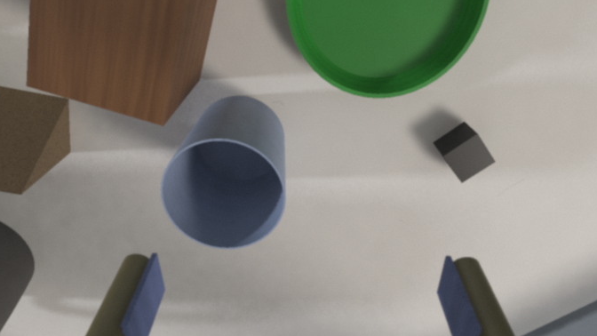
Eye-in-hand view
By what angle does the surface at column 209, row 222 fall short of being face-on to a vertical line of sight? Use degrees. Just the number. 89
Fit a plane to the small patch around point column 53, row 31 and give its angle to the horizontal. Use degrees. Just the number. 0
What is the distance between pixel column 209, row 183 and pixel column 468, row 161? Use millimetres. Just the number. 173
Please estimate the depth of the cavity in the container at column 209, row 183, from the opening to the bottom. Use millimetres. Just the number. 84
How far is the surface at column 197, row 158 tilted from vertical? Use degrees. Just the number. 2
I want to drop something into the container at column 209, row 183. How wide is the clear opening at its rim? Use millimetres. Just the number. 63
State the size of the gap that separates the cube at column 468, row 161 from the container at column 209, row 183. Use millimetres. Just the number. 104
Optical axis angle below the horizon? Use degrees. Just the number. 66
